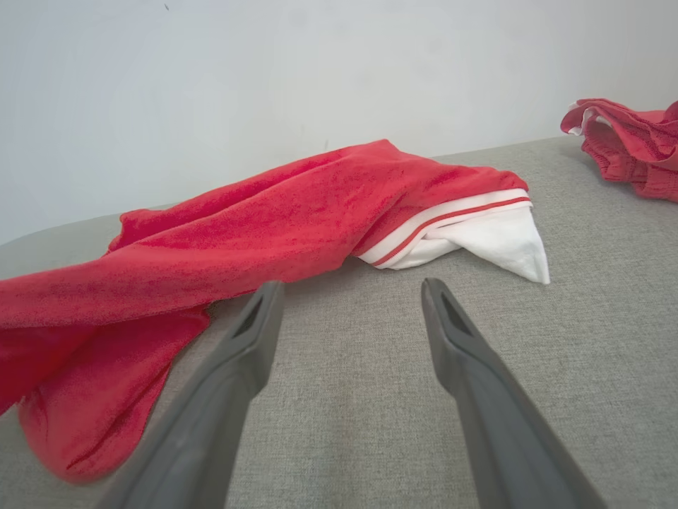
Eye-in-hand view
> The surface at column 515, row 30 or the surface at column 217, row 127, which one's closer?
surface at column 515, row 30
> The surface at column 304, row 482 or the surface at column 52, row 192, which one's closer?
surface at column 304, row 482
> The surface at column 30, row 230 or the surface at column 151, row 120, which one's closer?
surface at column 151, row 120
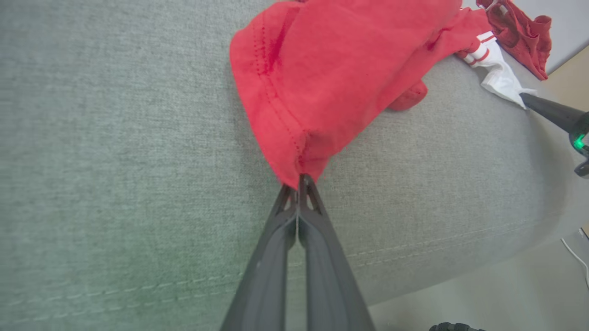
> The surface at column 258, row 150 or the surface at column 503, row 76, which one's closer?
surface at column 258, row 150
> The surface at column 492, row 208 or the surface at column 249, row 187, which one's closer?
surface at column 249, row 187
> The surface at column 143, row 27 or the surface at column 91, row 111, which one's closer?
surface at column 91, row 111
